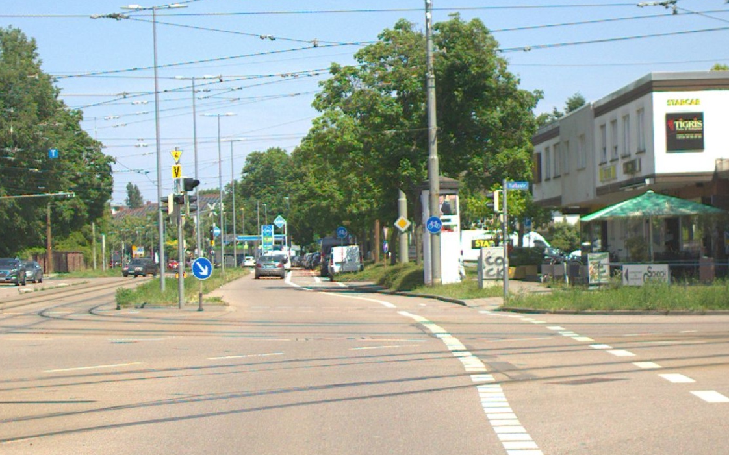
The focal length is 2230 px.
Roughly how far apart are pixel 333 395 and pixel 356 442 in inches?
203

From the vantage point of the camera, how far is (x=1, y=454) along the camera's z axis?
16.5 metres

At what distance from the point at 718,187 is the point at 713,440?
60.1 m

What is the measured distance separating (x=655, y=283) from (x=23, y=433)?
39.3 m

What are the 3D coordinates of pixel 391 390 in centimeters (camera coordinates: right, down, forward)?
(28, 170, 2337)

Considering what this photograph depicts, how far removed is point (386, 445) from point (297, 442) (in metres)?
0.83

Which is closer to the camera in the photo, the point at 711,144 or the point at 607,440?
the point at 607,440

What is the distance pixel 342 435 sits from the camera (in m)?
17.9

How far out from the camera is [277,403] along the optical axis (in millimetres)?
21685

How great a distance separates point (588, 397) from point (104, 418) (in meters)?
4.83

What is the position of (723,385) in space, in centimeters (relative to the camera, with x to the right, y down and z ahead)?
(373, 164, 2324)

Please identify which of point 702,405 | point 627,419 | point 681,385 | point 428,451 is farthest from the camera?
point 681,385

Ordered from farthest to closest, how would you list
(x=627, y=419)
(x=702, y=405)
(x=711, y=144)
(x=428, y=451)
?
(x=711, y=144) → (x=702, y=405) → (x=627, y=419) → (x=428, y=451)

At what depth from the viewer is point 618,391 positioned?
22501 millimetres

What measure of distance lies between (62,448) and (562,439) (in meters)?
3.91

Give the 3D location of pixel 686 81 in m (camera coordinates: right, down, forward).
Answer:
(10.53, -4.75, 73.30)

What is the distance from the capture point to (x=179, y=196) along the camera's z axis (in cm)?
6263

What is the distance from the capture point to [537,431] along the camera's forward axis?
18.2 meters

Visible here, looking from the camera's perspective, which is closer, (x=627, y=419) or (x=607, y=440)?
(x=607, y=440)

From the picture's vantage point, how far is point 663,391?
73.3 ft

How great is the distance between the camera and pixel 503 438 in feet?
57.4

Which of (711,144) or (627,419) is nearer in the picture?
(627,419)

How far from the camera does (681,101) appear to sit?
73.4m
